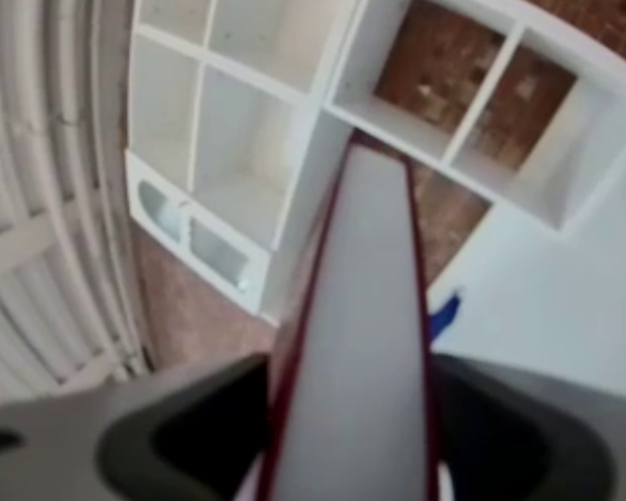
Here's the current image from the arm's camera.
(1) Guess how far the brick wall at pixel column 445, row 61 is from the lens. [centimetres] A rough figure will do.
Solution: 62 centimetres
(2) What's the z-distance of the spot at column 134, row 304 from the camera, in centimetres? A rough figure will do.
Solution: 253 centimetres
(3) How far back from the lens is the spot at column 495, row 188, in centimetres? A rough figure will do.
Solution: 47 centimetres
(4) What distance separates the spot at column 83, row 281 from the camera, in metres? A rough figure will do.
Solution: 1.84 metres
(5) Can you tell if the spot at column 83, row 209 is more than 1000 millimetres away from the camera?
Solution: yep
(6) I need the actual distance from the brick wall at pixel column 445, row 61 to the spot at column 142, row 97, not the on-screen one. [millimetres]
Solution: 911 millimetres
